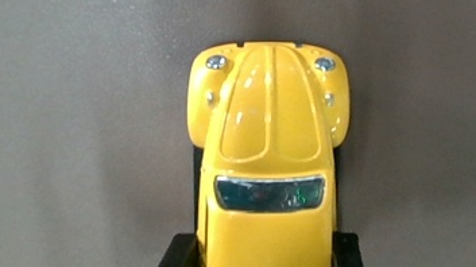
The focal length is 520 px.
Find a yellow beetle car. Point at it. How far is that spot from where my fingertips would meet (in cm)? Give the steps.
Where the fingertips would meet: pixel (263, 261), depth ≈ 16.4 cm
Yellow beetle car: pixel (267, 101), depth ≈ 14.1 cm
Forward = object depth - fingertip depth = 14.1 - 16.4 = -2.3 cm
Right of the fingertips ≈ 0.3 cm
Down from the fingertips ≈ -5.2 cm
Straight-line distance = sqrt(forward^2 + right^2 + down^2) = sqrt((-2.3)^2 + 0.3^2 + (-5.2)^2) = 5.7 cm
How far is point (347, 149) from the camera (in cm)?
17.0
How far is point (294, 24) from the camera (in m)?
0.16
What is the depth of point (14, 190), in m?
0.16
